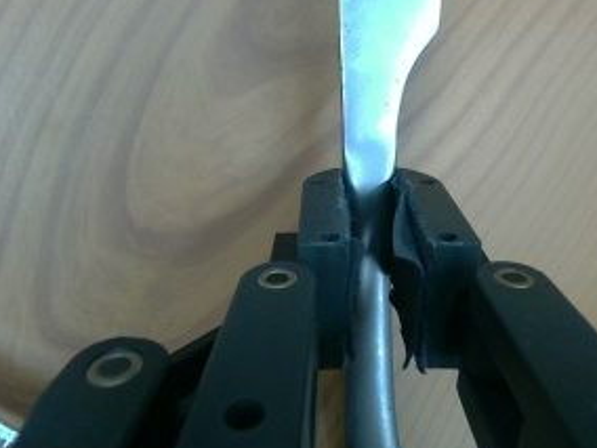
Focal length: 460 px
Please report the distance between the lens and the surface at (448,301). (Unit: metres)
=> 0.077 m
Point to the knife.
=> (375,91)
